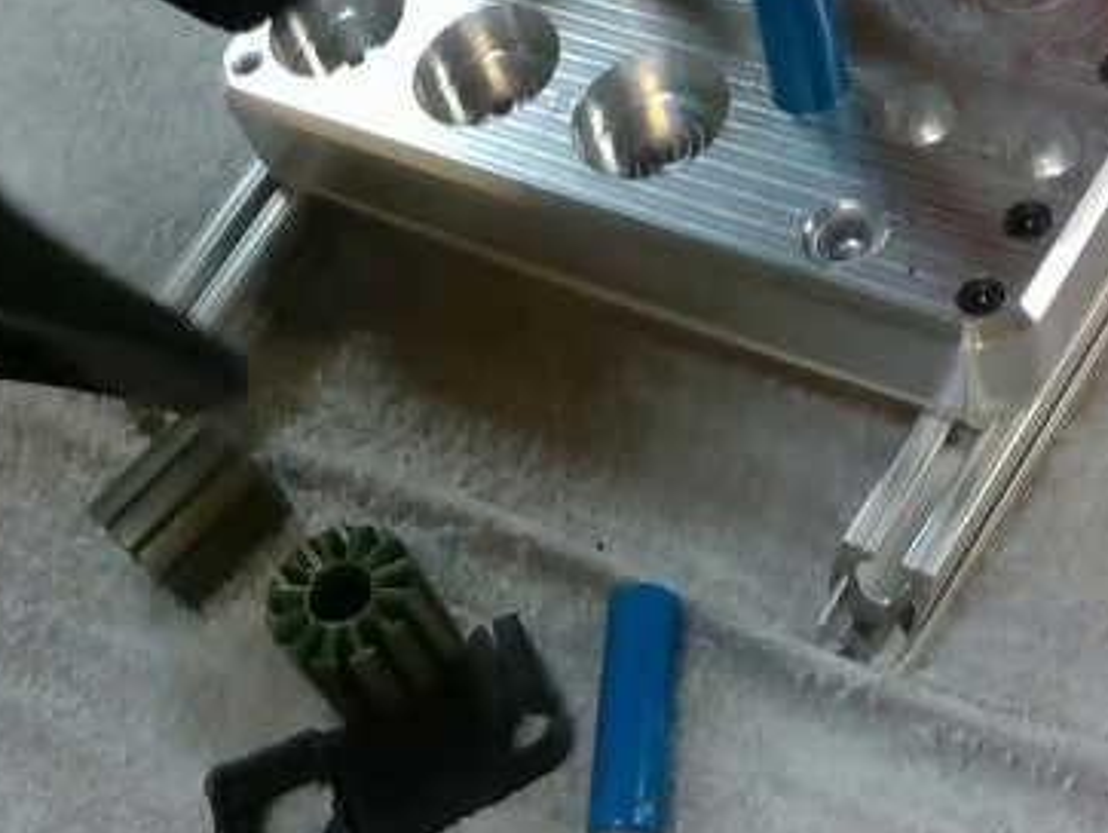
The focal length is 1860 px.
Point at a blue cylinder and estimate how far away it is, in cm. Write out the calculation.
Location: (644, 610)
Edge pixels: (599, 715), (672, 720)
Span in pixels = sqrt((672 - 599)^2 + (720 - 715)^2) = 73 px
True span: about 1.7 cm
Distance from the camera = focal length * true span / span in pixels = 1860 * 1.7 / 73 = 43.3 cm
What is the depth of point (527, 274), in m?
0.523
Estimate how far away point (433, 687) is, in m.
0.457
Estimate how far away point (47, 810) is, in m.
0.495
